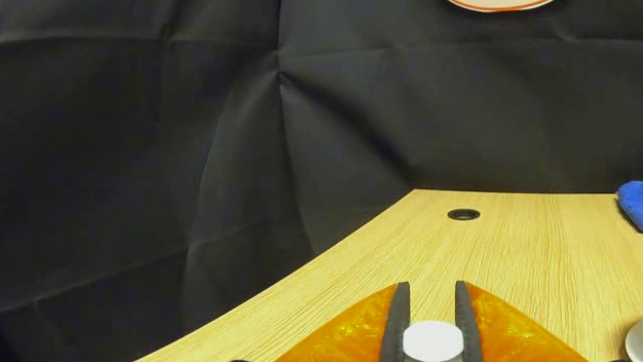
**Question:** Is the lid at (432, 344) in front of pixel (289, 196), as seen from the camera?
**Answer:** Yes.

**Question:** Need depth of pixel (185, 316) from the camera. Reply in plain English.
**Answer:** Pixel (185, 316) sits 53.2 centimeters from the camera.

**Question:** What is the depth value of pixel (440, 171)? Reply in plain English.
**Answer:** Measured from the camera, pixel (440, 171) is 63.6 centimeters away.

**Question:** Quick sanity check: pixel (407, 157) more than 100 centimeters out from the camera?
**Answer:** No.

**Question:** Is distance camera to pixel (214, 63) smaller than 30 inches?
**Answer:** Yes.

